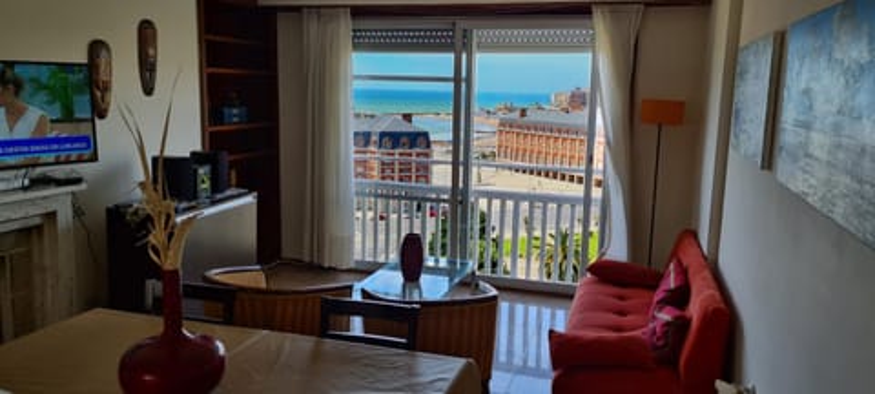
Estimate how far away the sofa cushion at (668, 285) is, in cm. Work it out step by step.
Edge pixels: (678, 259), (653, 312)
Real size ≈ 28.3 cm
Size in pixels = √((678 − 653)² + (312 − 259)²) = 59 px
Focal length ≈ 670 px
Depth = focal length × real size / size in pixels = 670 × 28.3 / 59 = 321.4 cm
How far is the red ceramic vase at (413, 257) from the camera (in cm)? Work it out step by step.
Edge pixels: (411, 232), (411, 282)
Real size ≈ 29.7 cm
Size in pixels = 282 − 232 = 50 px
Depth = focal length × real size / size in pixels = 670 × 29.7 / 50 = 398.0 cm
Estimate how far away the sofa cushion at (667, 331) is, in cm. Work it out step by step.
Edge pixels: (668, 305), (668, 365)
Real size ≈ 24.7 cm
Size in pixels = 365 − 305 = 60 px
Depth = focal length × real size / size in pixels = 670 × 24.7 / 60 = 275.8 cm
